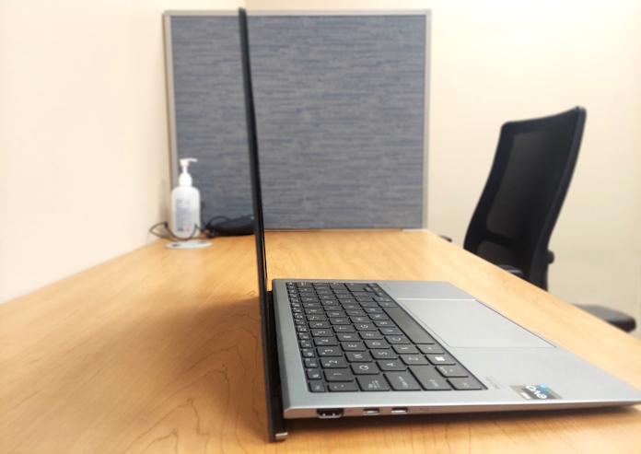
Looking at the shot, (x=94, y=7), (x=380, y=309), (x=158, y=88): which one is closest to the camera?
(x=380, y=309)

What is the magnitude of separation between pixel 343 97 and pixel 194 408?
120 centimetres

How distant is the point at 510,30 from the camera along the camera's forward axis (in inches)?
92.7

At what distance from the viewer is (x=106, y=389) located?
1.28ft

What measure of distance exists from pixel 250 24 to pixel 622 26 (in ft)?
6.25

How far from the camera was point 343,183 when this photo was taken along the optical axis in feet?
4.70

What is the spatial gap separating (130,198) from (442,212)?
1688mm

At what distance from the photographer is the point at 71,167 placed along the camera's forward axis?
0.81 m

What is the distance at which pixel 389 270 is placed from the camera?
0.84 metres

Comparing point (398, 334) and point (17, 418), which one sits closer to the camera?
point (17, 418)

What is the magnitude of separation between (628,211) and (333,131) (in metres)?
1.77

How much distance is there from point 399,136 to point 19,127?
3.32 ft

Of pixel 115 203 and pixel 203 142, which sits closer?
pixel 115 203

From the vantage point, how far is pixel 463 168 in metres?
2.42

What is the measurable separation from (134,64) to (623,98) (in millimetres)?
2249

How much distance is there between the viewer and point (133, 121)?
1.12 m

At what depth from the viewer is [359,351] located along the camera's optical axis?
1.30ft

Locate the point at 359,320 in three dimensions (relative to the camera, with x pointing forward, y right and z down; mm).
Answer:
(486, 38, 91)

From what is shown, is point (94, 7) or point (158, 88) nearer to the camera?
point (94, 7)

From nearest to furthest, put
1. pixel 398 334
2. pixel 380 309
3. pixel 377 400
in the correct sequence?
pixel 377 400, pixel 398 334, pixel 380 309

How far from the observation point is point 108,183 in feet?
3.18

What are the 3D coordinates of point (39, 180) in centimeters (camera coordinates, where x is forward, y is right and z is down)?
(71, -40, -7)

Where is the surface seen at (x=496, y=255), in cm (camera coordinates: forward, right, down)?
(142, 50, 8)
